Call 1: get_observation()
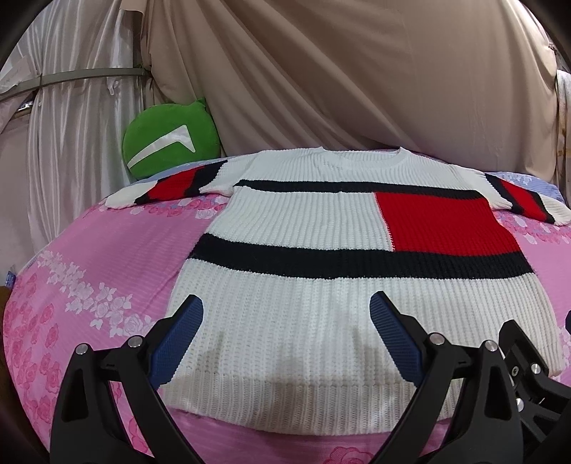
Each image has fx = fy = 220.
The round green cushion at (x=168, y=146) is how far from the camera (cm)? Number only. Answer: 58.3
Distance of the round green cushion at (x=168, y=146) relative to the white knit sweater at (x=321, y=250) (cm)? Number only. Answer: 59.9
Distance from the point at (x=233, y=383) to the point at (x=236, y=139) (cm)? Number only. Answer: 64.8
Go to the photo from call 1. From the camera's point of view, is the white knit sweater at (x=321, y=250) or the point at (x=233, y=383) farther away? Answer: white knit sweater at (x=321, y=250)
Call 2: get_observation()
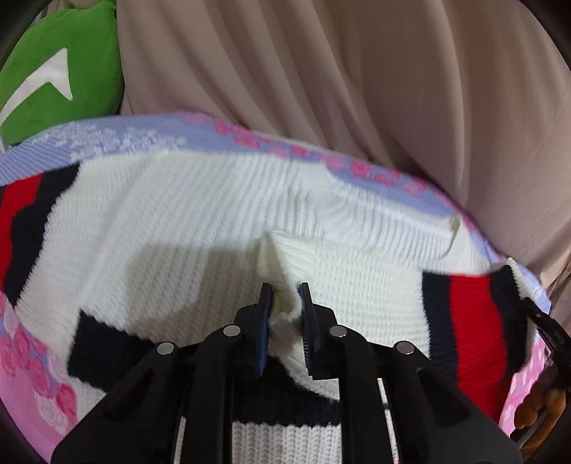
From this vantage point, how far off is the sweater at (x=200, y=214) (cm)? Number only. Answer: 14.6
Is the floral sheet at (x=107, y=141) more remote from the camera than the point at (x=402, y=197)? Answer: no
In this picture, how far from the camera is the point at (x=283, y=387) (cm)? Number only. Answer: 10.8
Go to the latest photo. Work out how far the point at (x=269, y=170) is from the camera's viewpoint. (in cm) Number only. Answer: 17.9
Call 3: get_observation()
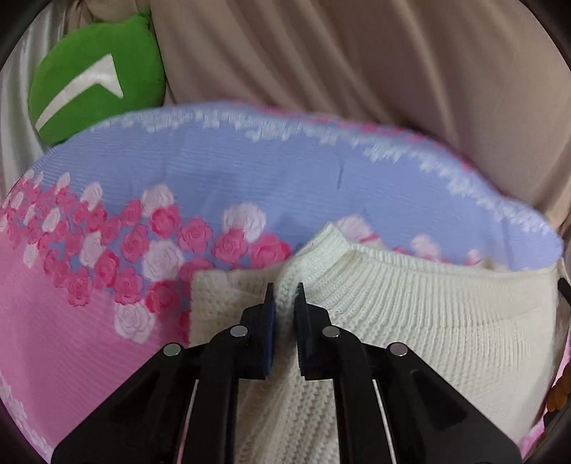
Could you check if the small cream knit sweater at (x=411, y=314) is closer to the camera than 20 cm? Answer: yes
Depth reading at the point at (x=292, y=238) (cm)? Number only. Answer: 18.8
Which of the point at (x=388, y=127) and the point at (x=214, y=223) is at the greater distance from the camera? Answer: point at (x=388, y=127)
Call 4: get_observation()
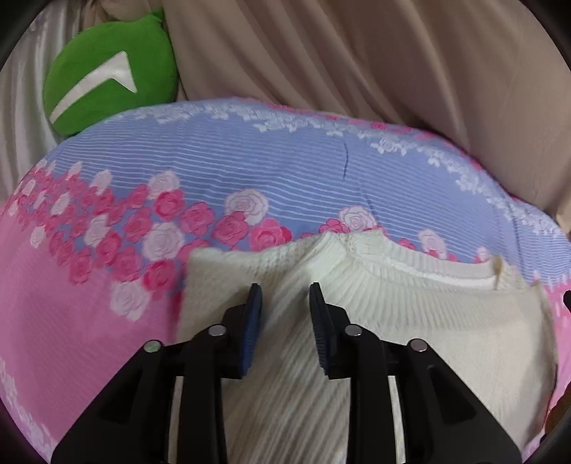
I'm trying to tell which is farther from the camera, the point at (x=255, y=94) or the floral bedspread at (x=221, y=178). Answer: point at (x=255, y=94)
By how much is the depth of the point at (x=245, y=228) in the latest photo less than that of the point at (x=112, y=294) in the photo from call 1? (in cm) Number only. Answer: 4.7
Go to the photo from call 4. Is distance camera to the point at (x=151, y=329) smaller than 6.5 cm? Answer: no
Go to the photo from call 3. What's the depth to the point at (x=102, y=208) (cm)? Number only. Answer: 17.1
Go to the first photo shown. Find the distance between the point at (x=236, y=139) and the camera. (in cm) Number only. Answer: 62.9
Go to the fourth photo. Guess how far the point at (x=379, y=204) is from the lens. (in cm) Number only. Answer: 21.0
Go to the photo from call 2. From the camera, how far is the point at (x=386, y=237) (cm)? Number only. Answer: 17.6
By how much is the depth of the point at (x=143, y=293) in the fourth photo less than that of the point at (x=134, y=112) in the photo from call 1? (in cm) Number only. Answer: 42.7
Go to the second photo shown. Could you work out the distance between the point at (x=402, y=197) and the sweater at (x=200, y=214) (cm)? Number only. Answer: 21.3
